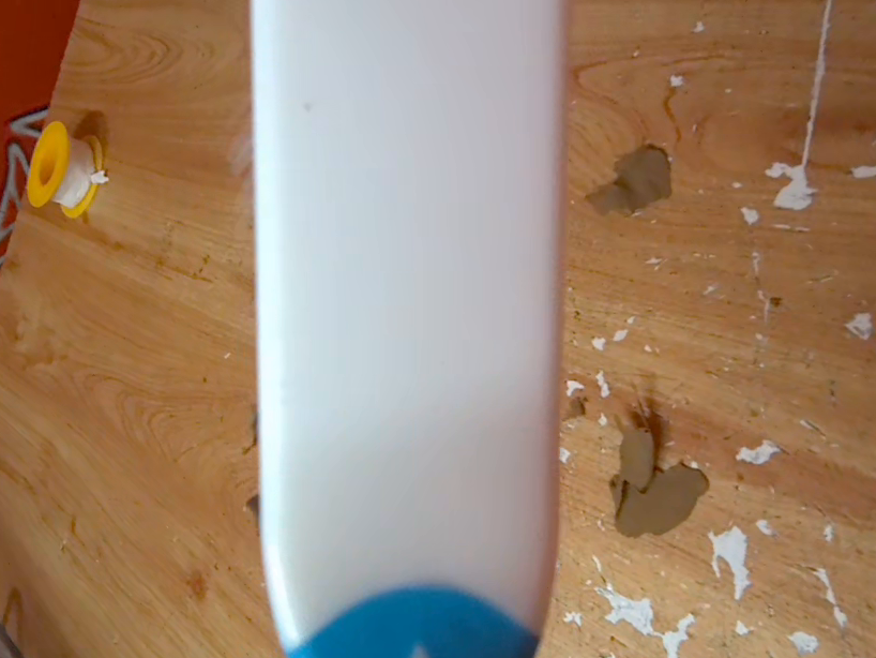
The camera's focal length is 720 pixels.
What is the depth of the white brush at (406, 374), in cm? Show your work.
Actual span ≈ 2.8 cm
Edges: (257, 374), (558, 374)
Apparent span = 558 - 257 = 301 px
Distance from the camera = focal length × actual span / apparent span = 720 × 2.8 / 301 = 6.7 cm
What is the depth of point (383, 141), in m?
0.064
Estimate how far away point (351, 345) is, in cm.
6.6
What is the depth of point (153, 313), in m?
0.433
